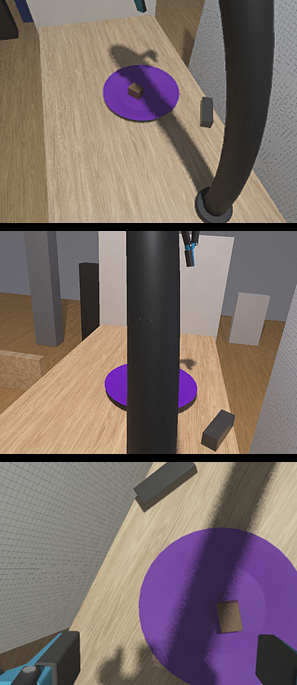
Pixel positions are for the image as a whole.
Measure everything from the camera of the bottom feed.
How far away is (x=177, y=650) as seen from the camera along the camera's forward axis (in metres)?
0.474

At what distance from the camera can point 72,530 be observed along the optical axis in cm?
93.2

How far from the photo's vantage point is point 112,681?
0.517 meters

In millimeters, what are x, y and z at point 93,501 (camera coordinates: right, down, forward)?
(-188, -243, 957)

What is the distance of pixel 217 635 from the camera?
1.520 ft

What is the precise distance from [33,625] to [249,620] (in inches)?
32.44

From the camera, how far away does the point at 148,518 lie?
1.623ft

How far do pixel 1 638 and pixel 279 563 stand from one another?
0.835 metres

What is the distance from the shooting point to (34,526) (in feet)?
2.487

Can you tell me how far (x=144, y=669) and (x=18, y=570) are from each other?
0.495 m

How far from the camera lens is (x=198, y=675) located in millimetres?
459

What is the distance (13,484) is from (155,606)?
0.427m

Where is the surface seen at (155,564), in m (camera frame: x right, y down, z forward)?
(0.011, -0.015, 0.471)

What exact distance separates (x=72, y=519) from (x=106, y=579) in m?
0.459

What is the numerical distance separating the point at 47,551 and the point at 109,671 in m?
0.491

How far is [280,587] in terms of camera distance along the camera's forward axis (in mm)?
429

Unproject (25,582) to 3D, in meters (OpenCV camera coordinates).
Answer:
(-0.370, 0.027, 0.850)

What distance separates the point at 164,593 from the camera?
48.0cm
